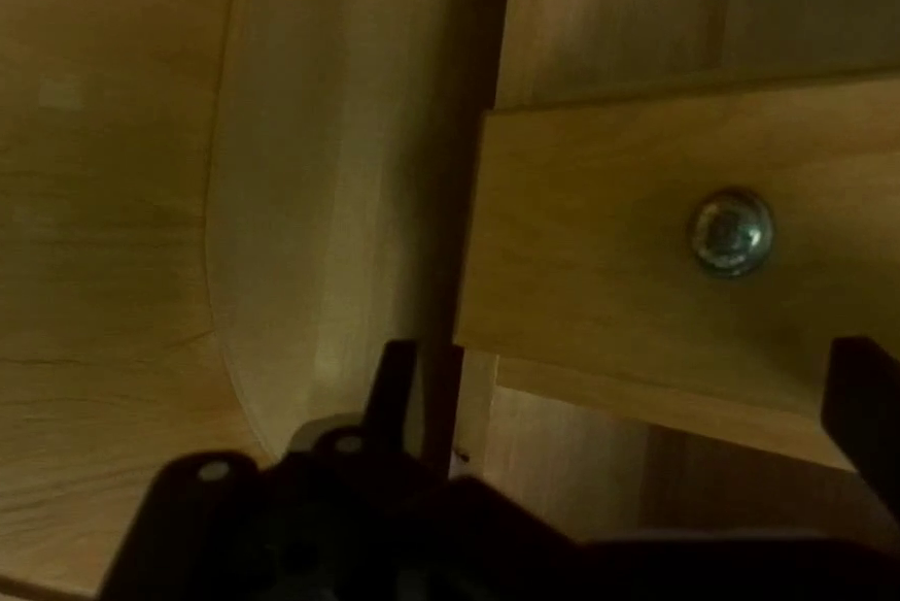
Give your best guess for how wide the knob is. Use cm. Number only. 1.8
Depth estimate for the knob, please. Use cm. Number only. 17.5
